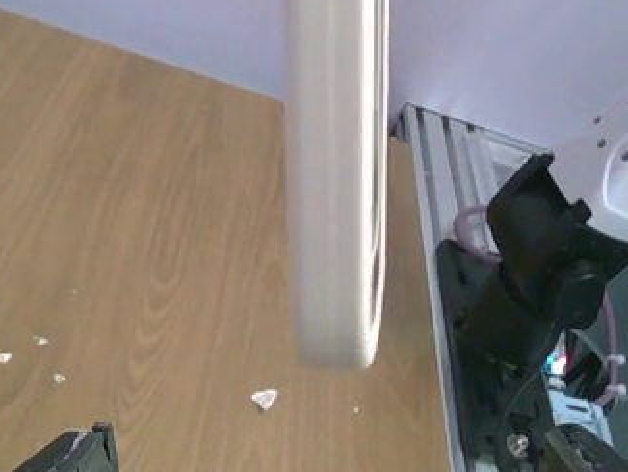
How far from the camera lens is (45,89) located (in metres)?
0.592

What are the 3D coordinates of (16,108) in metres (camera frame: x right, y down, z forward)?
(-0.224, -0.096, 0.565)

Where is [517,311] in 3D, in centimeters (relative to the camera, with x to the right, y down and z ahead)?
(13.5, 4.9, 50.4)

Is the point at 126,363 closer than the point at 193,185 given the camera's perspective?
Yes

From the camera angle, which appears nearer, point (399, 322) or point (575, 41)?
point (399, 322)

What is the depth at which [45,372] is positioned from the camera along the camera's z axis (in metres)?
0.418

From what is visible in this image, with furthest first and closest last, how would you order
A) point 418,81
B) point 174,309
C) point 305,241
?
point 418,81 → point 174,309 → point 305,241

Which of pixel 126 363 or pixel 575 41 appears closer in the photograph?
pixel 126 363

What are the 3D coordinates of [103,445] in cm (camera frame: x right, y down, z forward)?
(-2.5, 2.4, 8.9)

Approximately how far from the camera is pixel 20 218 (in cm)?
48.9

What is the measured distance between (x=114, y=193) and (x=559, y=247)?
304mm

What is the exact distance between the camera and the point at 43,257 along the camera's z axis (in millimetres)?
474

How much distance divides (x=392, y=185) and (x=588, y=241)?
24.8 centimetres

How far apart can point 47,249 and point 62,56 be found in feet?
0.736

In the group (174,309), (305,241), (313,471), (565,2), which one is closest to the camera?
(305,241)

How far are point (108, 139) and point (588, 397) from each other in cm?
40.9

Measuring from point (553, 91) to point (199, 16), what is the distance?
365 millimetres

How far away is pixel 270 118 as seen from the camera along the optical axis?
2.225ft

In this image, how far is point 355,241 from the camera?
107 mm

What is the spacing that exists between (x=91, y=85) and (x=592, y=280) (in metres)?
0.415

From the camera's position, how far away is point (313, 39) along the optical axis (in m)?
0.098

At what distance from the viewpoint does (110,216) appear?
1.704 ft

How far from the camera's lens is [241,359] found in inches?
18.64
